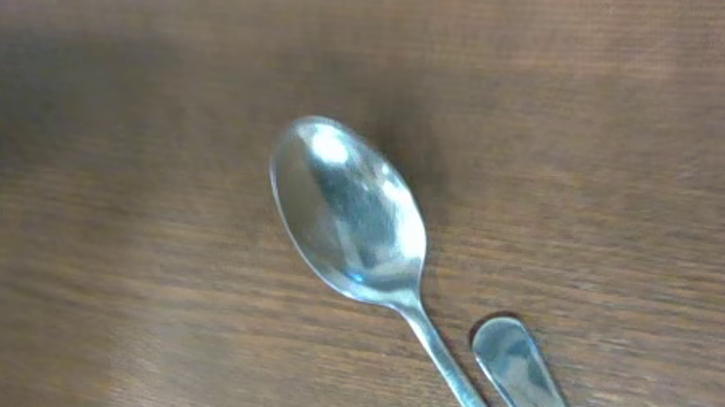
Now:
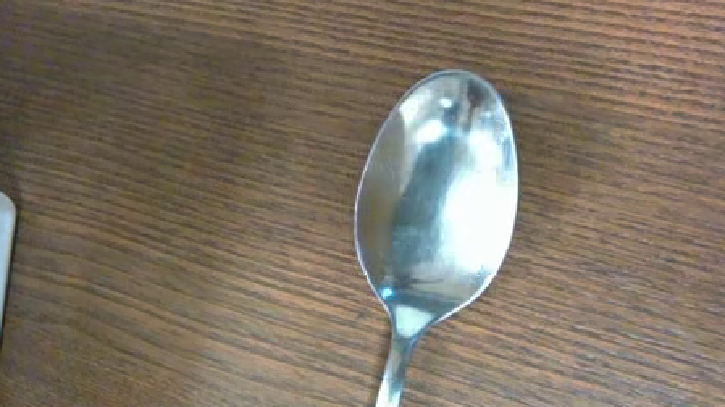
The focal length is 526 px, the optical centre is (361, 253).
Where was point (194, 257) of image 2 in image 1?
[112, 213]
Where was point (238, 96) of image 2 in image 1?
[141, 80]
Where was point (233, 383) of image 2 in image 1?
[151, 314]
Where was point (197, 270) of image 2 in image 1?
[115, 223]
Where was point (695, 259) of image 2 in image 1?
[494, 162]
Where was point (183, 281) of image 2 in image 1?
[103, 235]
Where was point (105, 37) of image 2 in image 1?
[27, 45]
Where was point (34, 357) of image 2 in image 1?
out of view
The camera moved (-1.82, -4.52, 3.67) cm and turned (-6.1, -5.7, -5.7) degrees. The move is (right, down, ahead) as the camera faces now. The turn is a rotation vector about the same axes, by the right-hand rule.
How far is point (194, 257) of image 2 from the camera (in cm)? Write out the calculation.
Same point in image 1: (112, 213)
Lens distortion: small
Corrected for the turn = (112, 213) rotated by (6.1, 5.7, 5.7) degrees = (178, 137)
Shift in y = 137 − 257 = -120 px
Pixels from centre = 137 − 253 = -116 px
Depth = (focal length × move down − pixels from centre × move ahead) ÷ shift = (526 × (-4.52) − (-116) × 3.67) ÷ (-120) = (-2377.52 − (-425.72)) ÷ (-120) = -1951.8 ÷ (-120) = 16.3 cm
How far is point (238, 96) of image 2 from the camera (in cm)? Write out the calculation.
Same point in image 1: (141, 80)
Lens distortion: small
Corrected for the turn = (141, 80) rotated by (6.1, 5.7, 5.7) degrees = (213, 4)
Shift in y = 4 − 96 = -92 px
Pixels from centre = 4 − 253 = -249 px
Depth = (focal length × move down − pixels from centre × move ahead) ÷ shift = (526 × (-4.52) − (-249) × 3.67) ÷ (-92) = (-2377.52 − (-913.83)) ÷ (-92) = -1463.69 ÷ (-92) = 15.9 cm
